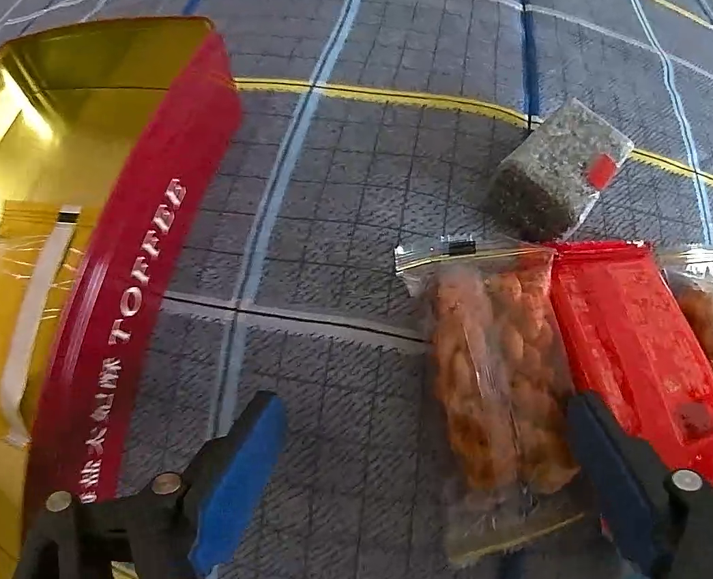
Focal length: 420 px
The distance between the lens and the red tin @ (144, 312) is 13.6 centimeters.
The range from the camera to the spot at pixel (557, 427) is 10.9 centimeters.
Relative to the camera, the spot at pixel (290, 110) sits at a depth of 17.6 centimeters.
